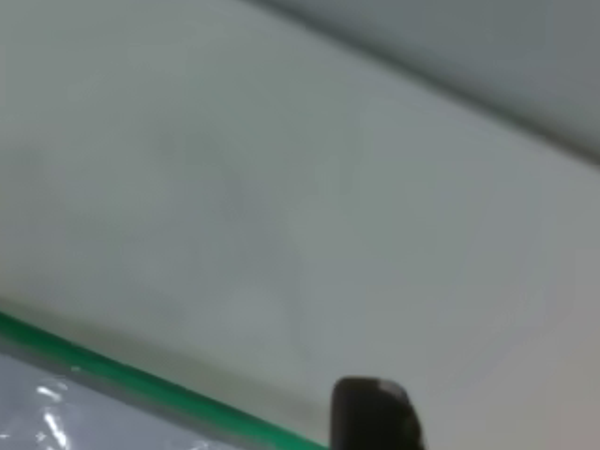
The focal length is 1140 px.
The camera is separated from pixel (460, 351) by 0.511 metres.
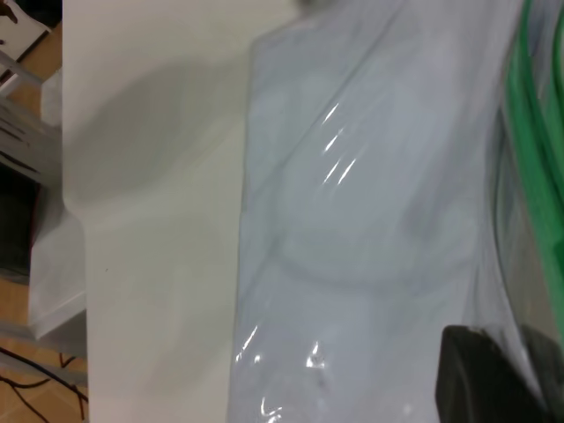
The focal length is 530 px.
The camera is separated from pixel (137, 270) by 0.364 metres.
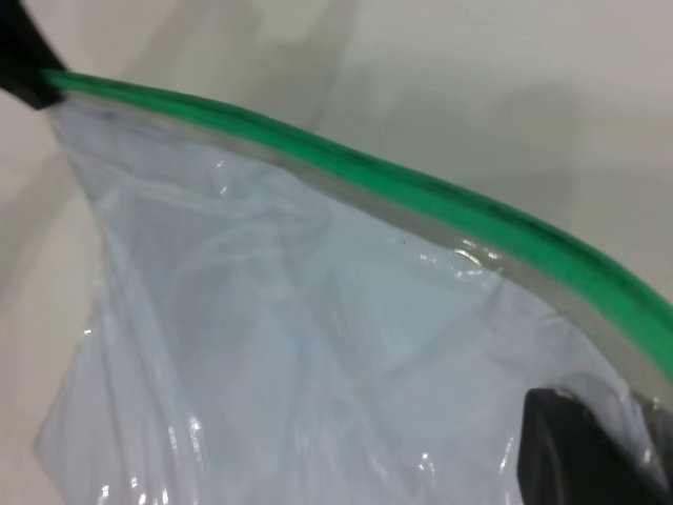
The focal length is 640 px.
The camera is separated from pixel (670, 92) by 0.224 metres.
